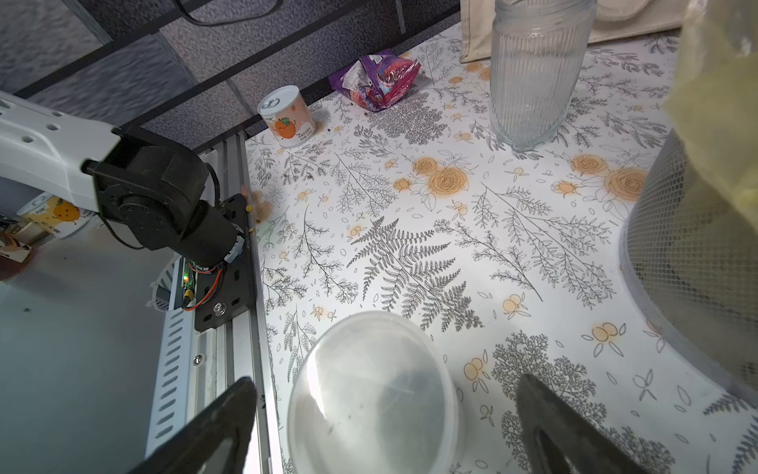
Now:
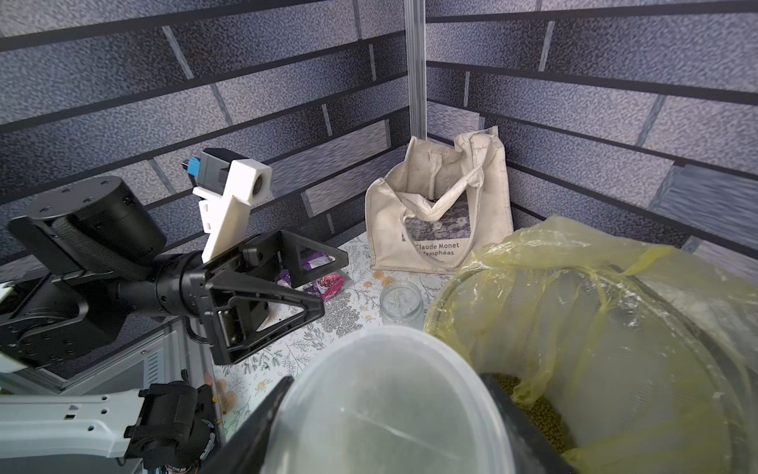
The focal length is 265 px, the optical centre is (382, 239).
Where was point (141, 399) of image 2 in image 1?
[115, 138]
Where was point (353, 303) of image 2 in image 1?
[431, 103]
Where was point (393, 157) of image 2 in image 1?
out of view
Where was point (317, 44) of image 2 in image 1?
out of view
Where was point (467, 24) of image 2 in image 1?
out of view
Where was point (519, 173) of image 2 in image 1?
out of view
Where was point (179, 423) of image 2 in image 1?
[172, 187]
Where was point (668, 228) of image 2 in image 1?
out of view
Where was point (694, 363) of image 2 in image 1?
out of view
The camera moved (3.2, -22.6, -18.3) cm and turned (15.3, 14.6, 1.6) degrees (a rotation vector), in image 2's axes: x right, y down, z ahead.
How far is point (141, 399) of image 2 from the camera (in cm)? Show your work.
Same point in image 1: (115, 138)
Lens distortion: small, but non-square pixels can throw off triangulation
Depth by eye ~ 37.0 cm
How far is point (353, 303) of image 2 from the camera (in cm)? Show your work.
Same point in image 1: (431, 103)
Lens distortion: small, but non-square pixels can throw off triangulation
Depth by eye ~ 64.1 cm
